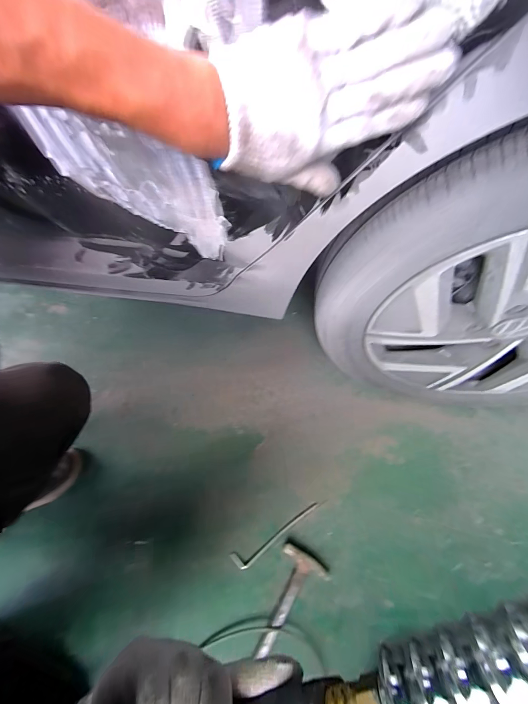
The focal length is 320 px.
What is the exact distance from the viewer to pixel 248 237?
1.409 feet

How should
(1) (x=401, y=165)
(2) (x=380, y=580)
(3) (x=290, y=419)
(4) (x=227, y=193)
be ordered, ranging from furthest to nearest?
(3) (x=290, y=419)
(2) (x=380, y=580)
(4) (x=227, y=193)
(1) (x=401, y=165)

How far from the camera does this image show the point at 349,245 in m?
0.484

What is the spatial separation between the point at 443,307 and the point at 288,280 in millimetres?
252

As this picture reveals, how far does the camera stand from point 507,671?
15.2cm

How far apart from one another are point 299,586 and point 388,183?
691 millimetres

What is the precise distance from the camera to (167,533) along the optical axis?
66.0 centimetres

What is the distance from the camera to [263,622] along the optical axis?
0.582 meters

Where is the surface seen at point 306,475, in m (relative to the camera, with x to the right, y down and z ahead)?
(0.094, 0.282, 0.734)

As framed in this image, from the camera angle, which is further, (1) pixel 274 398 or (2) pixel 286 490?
(1) pixel 274 398

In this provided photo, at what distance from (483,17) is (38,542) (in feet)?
3.117

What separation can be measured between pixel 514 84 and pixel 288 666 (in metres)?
0.467

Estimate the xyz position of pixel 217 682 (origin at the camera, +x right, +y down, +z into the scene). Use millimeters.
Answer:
(-33, 229, 216)

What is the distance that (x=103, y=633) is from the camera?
53.7 centimetres

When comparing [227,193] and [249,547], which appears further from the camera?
[249,547]

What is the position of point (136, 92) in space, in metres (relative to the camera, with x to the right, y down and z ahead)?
(-0.088, -0.178, 0.215)

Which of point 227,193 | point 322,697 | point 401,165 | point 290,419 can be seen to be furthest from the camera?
point 290,419

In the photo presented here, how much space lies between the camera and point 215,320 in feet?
2.976

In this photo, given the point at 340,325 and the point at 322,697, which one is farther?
the point at 340,325

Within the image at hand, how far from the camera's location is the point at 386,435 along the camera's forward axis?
29.90 inches

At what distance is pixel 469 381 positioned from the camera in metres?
0.734

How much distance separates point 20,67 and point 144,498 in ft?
2.387

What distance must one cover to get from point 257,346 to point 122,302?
17.27 inches
